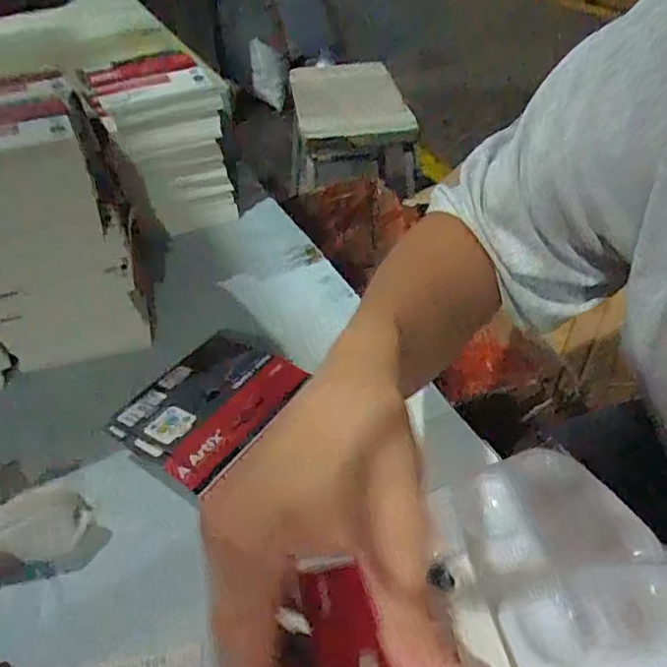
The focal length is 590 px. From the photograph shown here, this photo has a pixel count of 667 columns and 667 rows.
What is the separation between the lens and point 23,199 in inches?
15.41

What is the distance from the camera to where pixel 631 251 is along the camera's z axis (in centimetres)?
27.9

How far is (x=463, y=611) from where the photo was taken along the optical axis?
0.654ft

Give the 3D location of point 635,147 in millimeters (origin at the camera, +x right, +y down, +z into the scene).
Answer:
(129, -80, 251)

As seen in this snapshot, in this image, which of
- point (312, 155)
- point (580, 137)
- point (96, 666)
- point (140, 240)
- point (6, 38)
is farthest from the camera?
point (312, 155)

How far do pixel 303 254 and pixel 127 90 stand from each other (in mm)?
207

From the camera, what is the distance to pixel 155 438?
0.363 metres

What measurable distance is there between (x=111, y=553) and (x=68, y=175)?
0.248 meters

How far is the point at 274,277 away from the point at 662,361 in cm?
32.7

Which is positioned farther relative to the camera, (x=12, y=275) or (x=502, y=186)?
(x=12, y=275)

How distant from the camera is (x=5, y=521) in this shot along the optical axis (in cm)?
33.3

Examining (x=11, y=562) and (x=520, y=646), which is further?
(x=11, y=562)

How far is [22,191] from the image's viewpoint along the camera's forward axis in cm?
38.8

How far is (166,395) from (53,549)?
0.363ft

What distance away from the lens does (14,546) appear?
1.075 feet

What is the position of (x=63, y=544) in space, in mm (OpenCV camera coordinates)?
(-155, 121, 335)

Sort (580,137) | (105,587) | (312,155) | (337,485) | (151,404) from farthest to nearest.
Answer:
1. (312,155)
2. (151,404)
3. (105,587)
4. (580,137)
5. (337,485)

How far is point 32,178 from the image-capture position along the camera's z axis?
1.273 feet

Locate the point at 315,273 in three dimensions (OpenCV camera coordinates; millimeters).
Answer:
(-16, -54, 529)

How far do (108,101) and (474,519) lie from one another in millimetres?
444

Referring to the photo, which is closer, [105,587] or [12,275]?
[105,587]

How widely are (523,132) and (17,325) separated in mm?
366

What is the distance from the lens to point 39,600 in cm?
32.0
